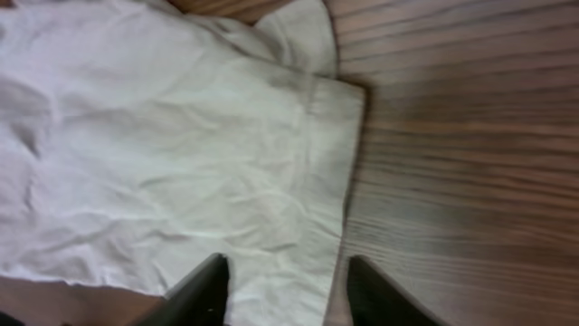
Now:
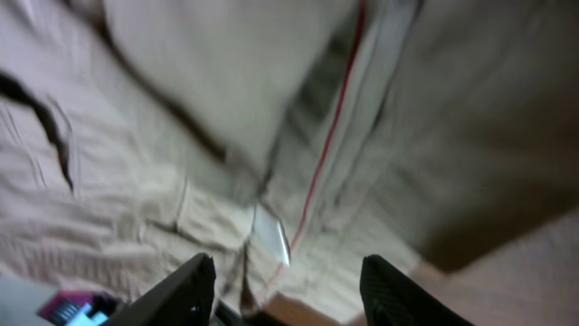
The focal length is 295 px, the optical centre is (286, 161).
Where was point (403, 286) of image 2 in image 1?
on the gripper
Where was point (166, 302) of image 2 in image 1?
on the gripper
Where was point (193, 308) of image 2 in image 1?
on the gripper
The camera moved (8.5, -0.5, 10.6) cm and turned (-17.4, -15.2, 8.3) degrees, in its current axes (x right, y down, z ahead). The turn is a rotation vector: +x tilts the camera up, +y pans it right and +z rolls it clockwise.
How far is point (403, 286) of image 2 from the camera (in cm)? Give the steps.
In image 1: it moves with the camera, so can't triangulate
Depth ≈ 6.9 cm
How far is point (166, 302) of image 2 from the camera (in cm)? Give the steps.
In image 1: it moves with the camera, so can't triangulate
Depth ≈ 6.2 cm
